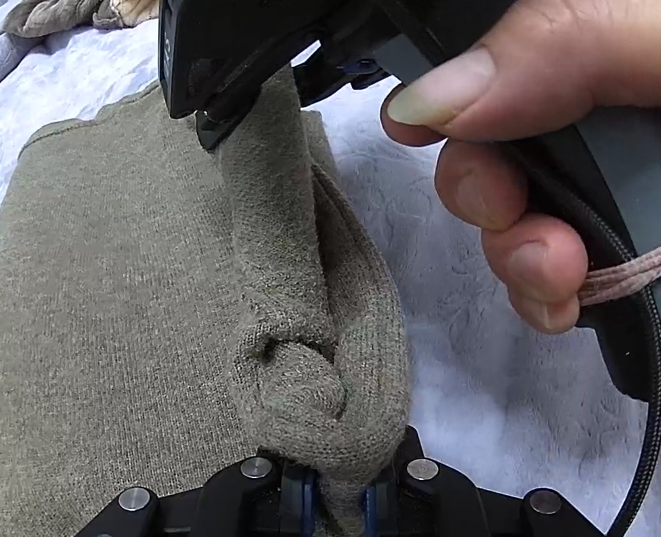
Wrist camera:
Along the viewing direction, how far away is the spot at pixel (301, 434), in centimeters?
8.6
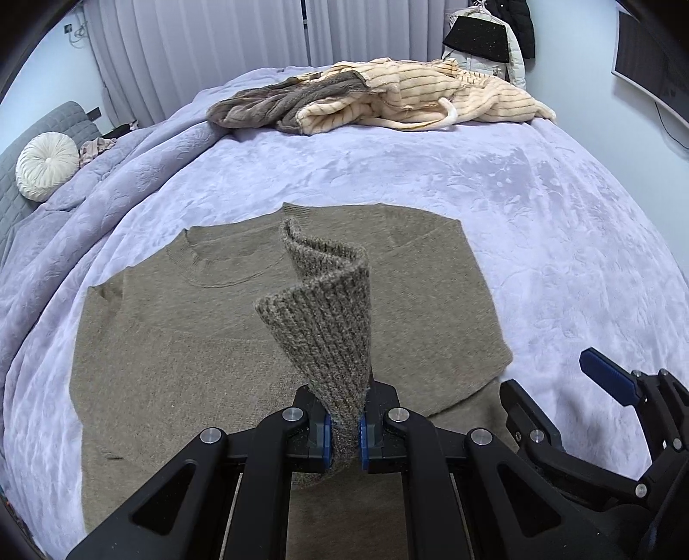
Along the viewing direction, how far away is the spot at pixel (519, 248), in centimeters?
23.9
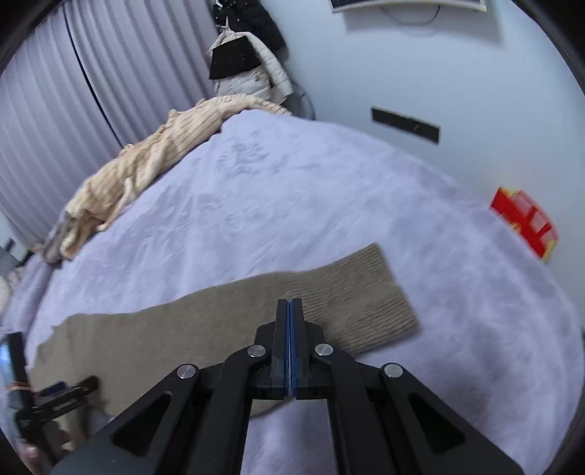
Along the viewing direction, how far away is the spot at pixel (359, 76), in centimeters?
85.1
